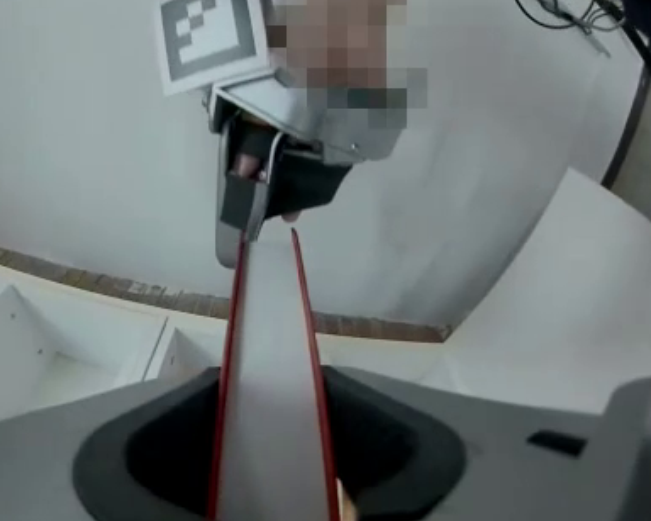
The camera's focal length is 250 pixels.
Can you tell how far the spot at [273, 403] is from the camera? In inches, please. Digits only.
3.8

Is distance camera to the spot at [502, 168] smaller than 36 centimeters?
no

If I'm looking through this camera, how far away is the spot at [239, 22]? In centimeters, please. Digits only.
9.3

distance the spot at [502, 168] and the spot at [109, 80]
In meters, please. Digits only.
1.017

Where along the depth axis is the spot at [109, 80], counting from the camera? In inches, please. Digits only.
14.0

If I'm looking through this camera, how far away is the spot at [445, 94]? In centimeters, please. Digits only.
51.2

